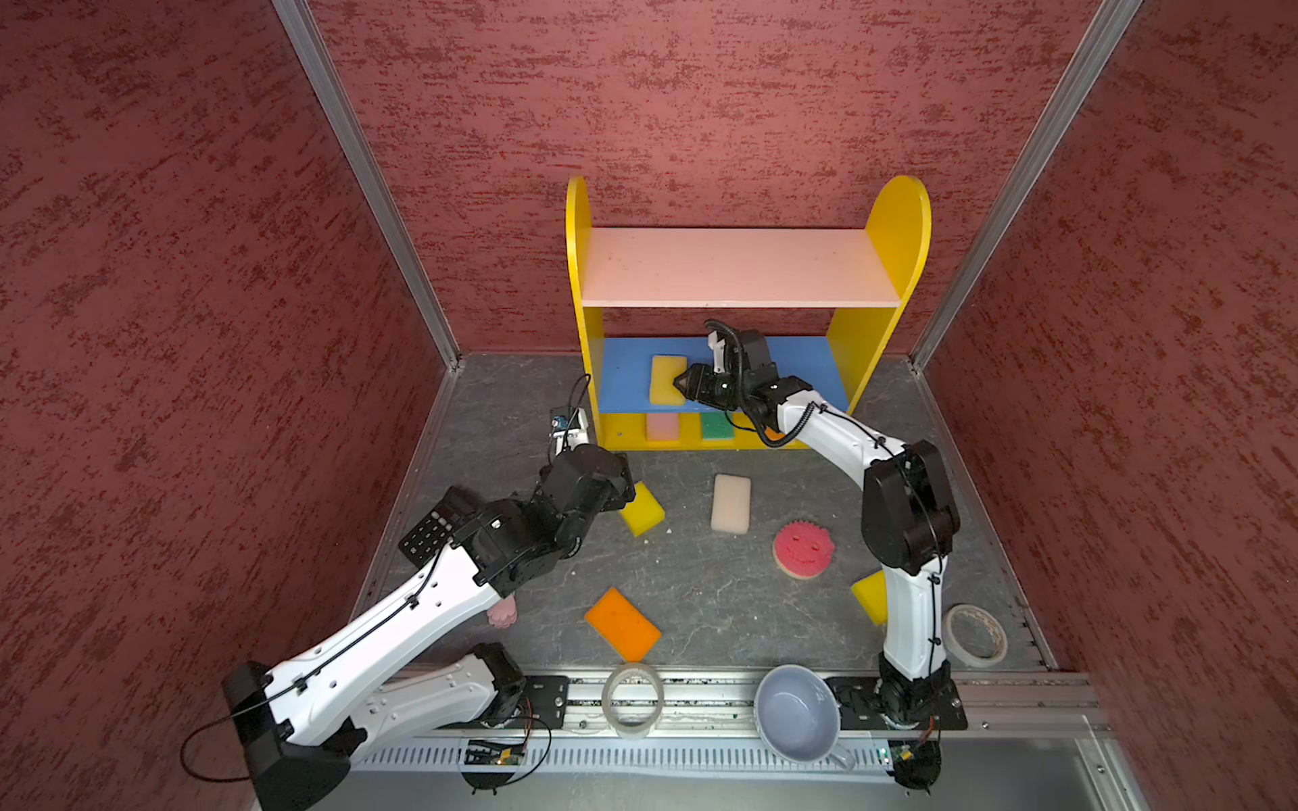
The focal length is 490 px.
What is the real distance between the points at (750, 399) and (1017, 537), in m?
0.640
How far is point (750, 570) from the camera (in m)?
0.895
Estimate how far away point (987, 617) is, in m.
0.826
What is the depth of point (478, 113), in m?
0.832
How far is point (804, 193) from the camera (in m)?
0.941
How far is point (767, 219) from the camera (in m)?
0.980
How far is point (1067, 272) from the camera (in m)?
0.830
